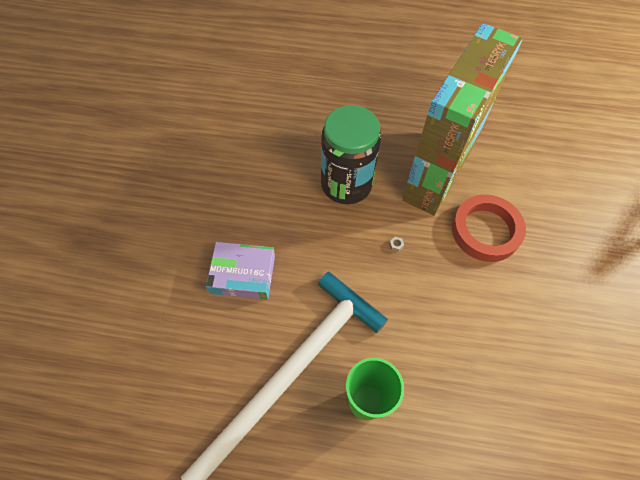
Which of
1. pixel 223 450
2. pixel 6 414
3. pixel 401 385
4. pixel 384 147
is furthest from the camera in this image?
pixel 384 147

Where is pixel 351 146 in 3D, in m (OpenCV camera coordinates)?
(0.043, -0.127, 0.657)

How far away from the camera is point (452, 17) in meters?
0.99

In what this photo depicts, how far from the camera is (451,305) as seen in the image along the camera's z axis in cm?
70.7

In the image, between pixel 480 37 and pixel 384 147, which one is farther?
pixel 384 147

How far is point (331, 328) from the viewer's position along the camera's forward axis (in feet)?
2.18

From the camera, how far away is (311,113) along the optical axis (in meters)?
0.87

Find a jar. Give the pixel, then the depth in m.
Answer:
[349,153], 0.667 m

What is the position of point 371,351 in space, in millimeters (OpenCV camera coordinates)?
(72, 156, 675)

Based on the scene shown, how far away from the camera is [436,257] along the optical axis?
74.3 centimetres

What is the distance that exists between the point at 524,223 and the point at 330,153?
0.32m

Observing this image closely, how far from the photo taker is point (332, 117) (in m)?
0.68

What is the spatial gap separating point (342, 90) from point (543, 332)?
0.54 meters

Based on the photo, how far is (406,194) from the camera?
30.29 inches

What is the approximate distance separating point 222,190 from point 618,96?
74.8cm

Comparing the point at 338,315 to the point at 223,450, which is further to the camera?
the point at 338,315

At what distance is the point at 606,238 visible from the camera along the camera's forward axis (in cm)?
76.0

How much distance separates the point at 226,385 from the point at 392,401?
0.743 feet
